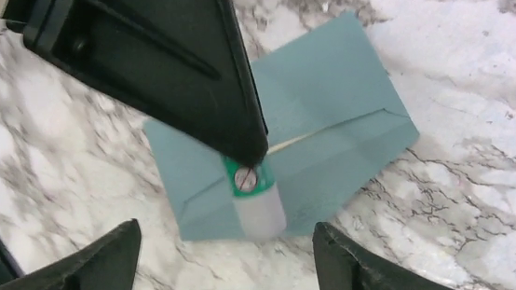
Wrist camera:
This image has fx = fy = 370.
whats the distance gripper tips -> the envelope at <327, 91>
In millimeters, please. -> 209
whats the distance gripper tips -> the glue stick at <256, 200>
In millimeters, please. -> 17
